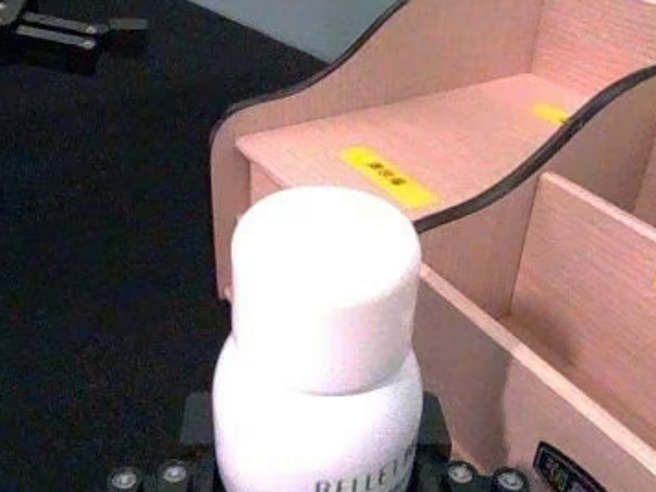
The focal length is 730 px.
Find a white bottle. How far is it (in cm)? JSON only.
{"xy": [316, 379], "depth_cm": 11.9}
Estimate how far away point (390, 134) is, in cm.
31.1
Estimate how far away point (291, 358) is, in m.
0.12
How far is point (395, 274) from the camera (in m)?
0.12
